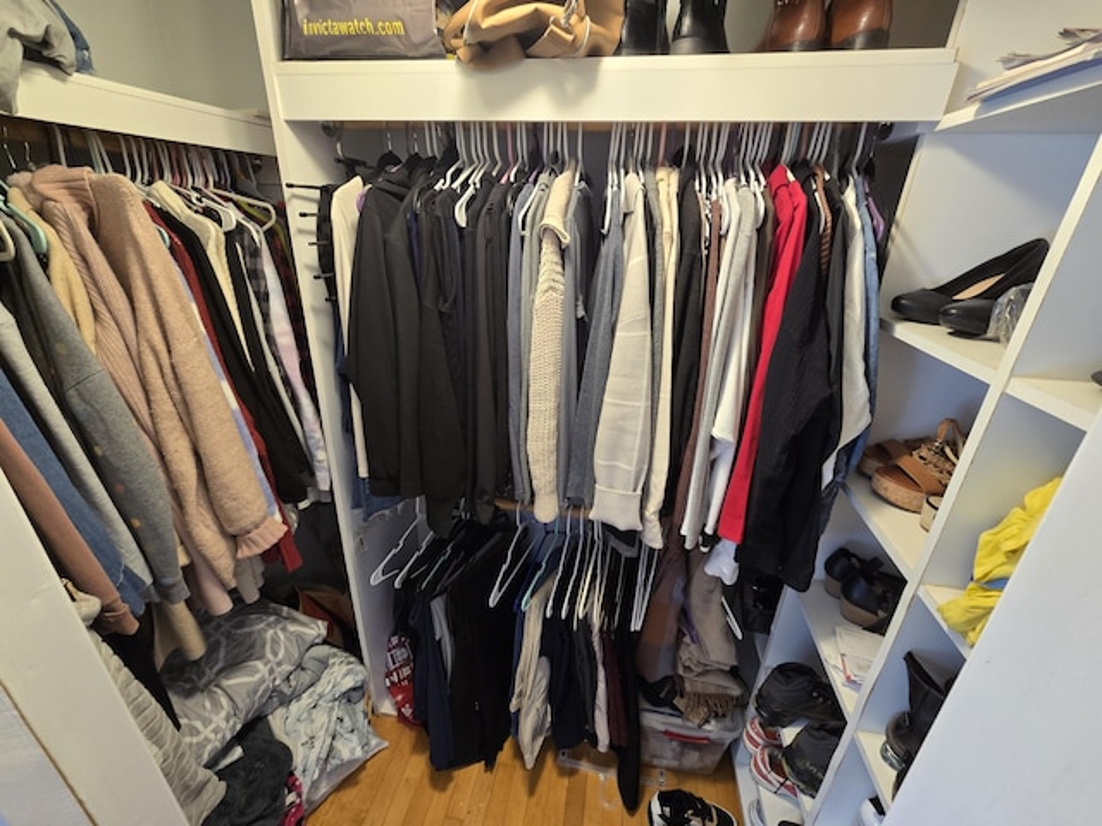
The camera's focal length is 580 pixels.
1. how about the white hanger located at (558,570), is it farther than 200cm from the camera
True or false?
false
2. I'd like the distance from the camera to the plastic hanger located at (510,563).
roughly 137.3cm
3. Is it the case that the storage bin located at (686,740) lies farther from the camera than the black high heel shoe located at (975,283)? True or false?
true
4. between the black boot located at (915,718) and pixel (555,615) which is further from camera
pixel (555,615)
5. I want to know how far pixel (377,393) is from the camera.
roughly 103.3cm
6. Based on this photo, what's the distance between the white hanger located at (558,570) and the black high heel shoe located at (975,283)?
roughly 95.4cm
